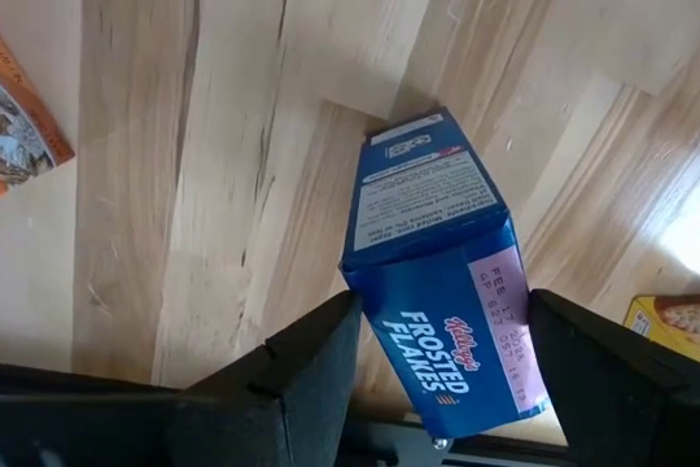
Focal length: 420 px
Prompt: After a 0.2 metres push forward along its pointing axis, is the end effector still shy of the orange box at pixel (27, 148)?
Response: no

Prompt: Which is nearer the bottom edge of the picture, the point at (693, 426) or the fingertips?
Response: the point at (693, 426)

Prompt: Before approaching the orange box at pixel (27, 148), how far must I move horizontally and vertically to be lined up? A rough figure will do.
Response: left by 0.17 metres / up by 0.03 metres

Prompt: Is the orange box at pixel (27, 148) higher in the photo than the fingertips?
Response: yes

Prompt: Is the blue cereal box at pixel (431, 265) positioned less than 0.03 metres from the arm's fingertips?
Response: yes

